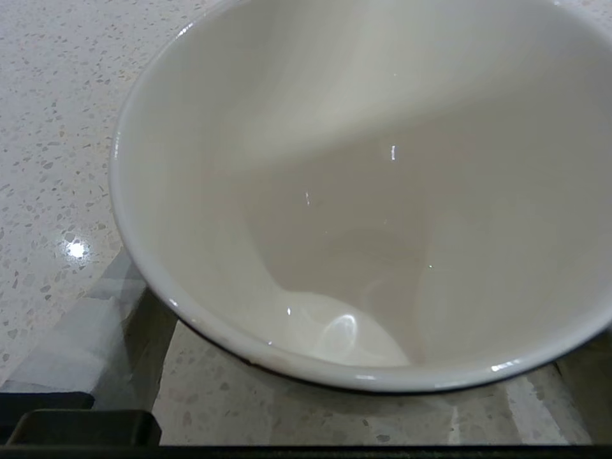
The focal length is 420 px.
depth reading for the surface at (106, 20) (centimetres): 30
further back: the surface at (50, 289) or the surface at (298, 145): surface at (50, 289)
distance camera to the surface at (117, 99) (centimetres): 25
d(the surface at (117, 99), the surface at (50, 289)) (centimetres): 12
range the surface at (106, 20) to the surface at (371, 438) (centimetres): 32
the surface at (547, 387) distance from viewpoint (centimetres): 14
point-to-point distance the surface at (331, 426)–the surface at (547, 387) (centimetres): 7
